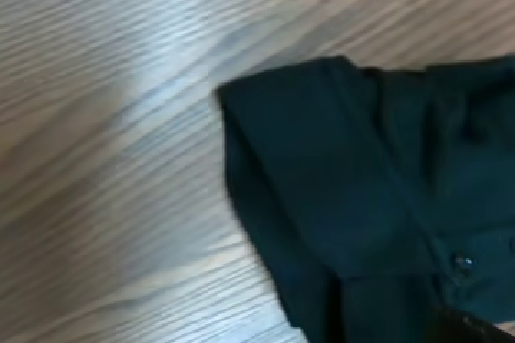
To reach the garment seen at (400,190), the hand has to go right.
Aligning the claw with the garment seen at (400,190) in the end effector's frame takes 0.10m right and 0.05m down.
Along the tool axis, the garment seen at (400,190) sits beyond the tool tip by 0.14m.
